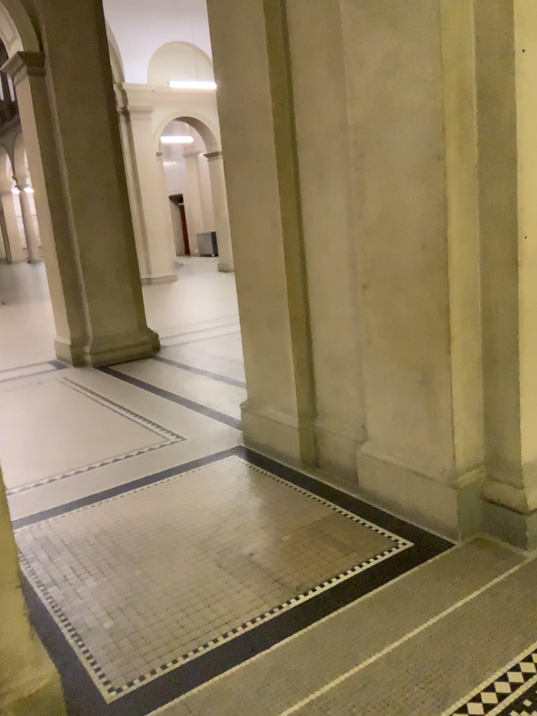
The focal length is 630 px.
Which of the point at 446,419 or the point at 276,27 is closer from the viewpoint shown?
the point at 446,419

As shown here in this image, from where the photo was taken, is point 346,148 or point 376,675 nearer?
point 376,675

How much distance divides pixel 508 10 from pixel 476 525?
2047mm

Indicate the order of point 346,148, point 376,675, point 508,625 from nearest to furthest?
1. point 376,675
2. point 508,625
3. point 346,148

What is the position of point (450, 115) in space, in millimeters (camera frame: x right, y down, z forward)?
(709, -947, 2431)

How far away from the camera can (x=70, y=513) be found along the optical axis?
3285mm

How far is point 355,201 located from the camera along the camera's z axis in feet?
9.35

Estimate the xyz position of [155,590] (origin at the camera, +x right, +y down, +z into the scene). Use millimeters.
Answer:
(-447, 916, 2502)

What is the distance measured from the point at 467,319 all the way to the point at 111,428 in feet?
9.47

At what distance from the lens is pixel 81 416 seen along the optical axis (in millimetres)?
4908

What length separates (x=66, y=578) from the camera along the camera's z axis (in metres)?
2.66

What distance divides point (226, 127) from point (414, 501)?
2252 millimetres

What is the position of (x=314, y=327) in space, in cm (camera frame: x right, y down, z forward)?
(25, -17, 346)

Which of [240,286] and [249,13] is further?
[240,286]

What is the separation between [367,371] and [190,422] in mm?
1874

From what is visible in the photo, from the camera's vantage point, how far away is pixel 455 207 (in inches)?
97.2

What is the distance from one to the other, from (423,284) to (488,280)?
0.26 meters

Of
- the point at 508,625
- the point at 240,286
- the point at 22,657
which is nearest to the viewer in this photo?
the point at 22,657

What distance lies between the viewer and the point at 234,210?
11.9 feet

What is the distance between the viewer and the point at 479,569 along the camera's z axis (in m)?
2.46

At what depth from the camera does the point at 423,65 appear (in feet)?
7.75

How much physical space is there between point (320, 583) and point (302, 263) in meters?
1.69

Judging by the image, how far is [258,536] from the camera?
9.34ft
